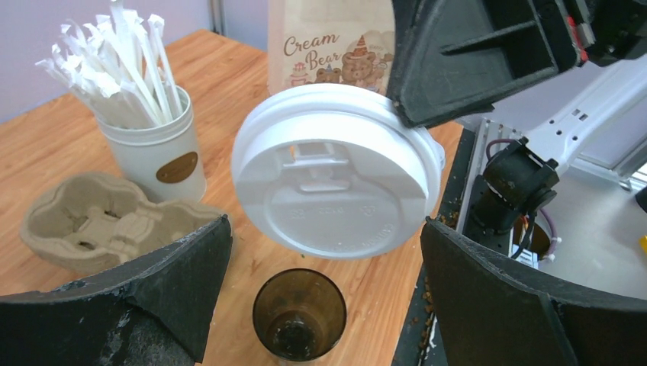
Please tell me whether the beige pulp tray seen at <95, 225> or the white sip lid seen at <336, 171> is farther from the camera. the beige pulp tray
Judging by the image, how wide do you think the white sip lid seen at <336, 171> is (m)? about 0.083 m
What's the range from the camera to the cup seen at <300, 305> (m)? about 0.388 m
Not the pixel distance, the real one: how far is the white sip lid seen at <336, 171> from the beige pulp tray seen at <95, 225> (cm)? about 39.5 cm
